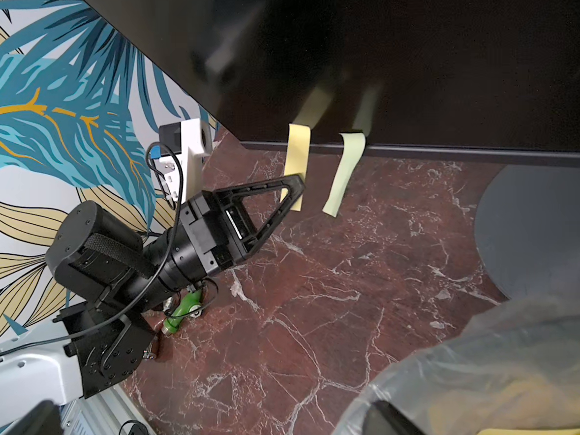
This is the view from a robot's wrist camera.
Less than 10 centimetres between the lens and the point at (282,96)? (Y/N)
N

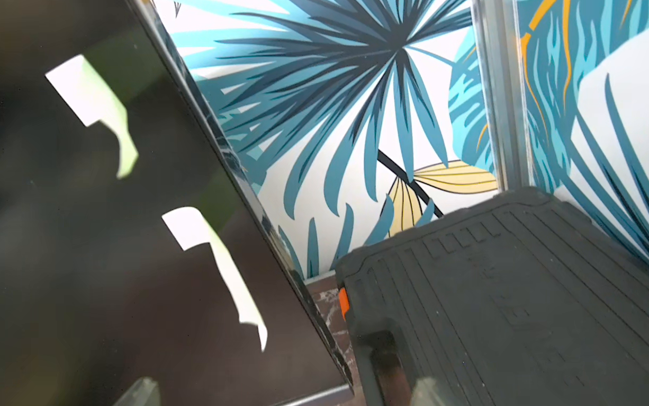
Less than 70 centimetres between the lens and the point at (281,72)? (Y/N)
Y

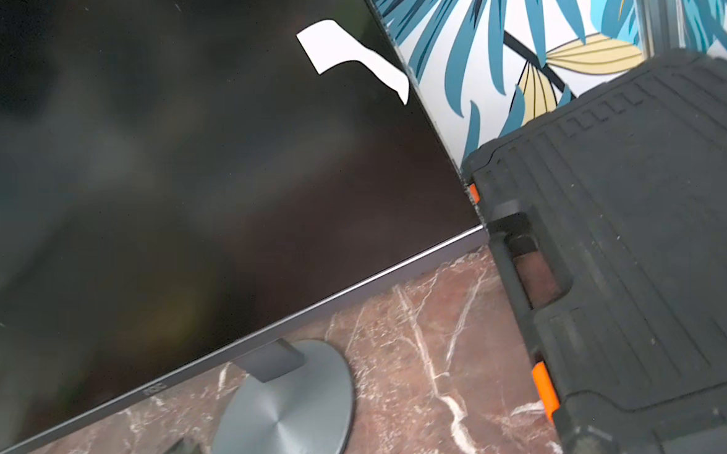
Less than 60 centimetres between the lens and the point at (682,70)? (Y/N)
Y

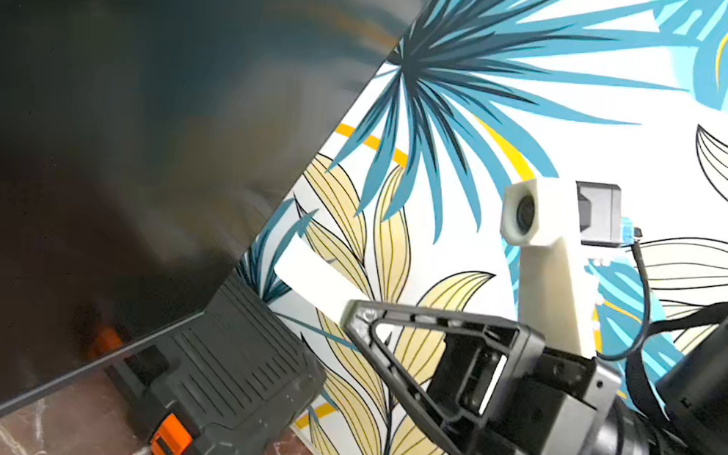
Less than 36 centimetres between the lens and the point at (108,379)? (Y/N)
N

